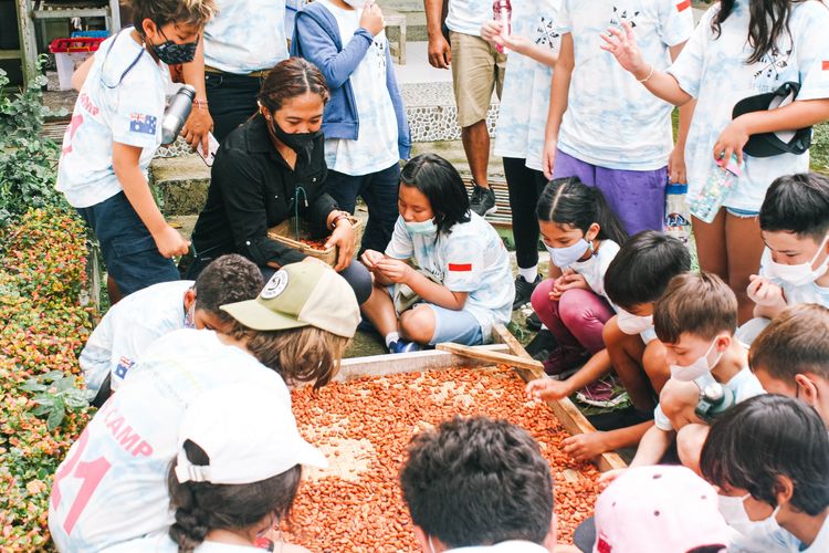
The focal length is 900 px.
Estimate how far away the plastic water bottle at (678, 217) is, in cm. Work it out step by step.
Edges: (684, 183), (681, 241)
Actual size ≈ 24.4 cm
Size in the image = sqrt((684 - 681)^2 + (241 - 183)^2) = 58 px
Depth = focal length * actual size / size in the image = 900 * 24.4 / 58 = 378.6 cm
